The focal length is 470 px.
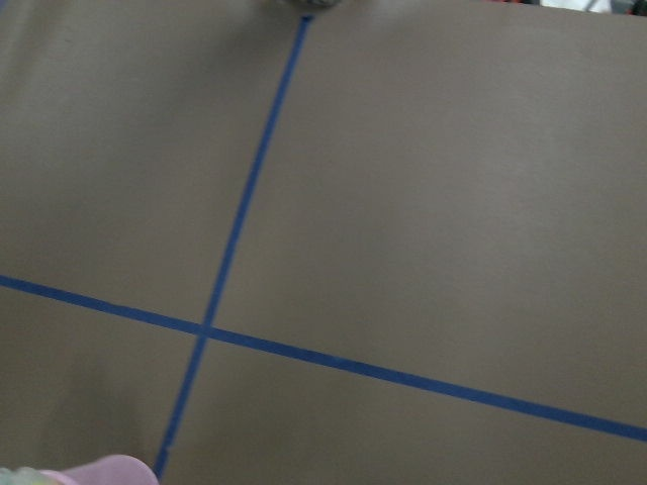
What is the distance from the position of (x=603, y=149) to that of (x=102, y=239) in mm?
488

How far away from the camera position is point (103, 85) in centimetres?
52.3

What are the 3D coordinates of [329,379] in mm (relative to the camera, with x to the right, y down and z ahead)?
(5, 120, 402)

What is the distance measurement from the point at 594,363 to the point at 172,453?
362 mm

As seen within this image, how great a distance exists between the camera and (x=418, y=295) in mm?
413

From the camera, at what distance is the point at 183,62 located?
1.700ft

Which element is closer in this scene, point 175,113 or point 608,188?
point 608,188

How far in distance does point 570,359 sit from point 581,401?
33 mm

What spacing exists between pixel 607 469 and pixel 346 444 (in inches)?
7.97

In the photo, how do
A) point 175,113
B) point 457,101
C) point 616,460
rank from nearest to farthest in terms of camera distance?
point 616,460, point 457,101, point 175,113

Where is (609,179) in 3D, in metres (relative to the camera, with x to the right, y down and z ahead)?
(0.259, -0.056, 0.422)

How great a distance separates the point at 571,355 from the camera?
38.4 centimetres

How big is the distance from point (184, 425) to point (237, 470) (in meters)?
0.060

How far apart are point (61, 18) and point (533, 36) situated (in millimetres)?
541

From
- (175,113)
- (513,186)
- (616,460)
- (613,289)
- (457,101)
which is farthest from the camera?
(175,113)

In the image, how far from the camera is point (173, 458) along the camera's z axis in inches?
15.69

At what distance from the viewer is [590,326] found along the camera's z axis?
38.9 centimetres

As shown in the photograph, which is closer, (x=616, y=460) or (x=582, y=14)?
(x=616, y=460)

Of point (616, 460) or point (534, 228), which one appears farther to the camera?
point (534, 228)

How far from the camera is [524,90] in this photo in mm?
457

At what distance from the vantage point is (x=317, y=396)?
39.9 centimetres

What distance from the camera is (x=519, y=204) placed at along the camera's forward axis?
426 mm

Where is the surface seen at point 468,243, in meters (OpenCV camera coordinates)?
(0.131, 0.002, 0.421)
